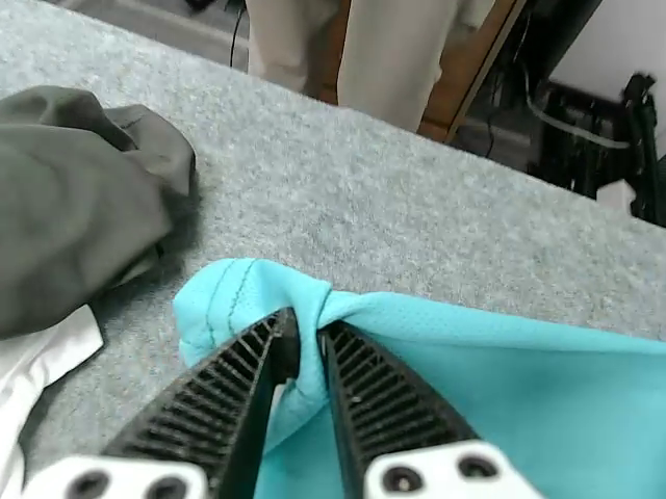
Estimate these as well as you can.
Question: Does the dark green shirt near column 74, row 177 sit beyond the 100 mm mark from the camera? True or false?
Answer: true

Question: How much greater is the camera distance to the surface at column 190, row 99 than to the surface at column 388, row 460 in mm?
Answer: 265 mm

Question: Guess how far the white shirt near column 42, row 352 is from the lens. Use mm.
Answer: 227 mm

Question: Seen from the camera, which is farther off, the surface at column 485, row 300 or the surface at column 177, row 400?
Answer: the surface at column 485, row 300

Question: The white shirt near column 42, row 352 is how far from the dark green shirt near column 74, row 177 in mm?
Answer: 86 mm

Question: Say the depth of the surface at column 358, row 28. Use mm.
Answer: 500 mm

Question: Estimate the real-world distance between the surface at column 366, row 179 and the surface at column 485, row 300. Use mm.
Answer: 108 mm

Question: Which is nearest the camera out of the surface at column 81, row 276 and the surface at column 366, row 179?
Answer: the surface at column 81, row 276

